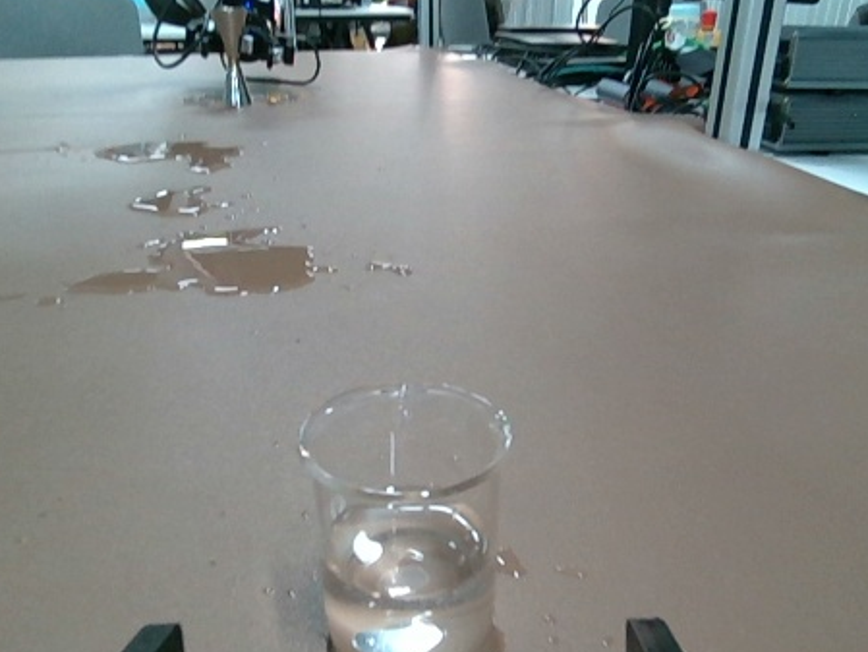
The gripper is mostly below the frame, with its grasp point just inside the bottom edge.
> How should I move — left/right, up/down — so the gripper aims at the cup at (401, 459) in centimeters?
0.9 centimeters left; 0.9 centimeters up
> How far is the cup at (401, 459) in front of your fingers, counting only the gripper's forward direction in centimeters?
approximately 11.2 centimeters
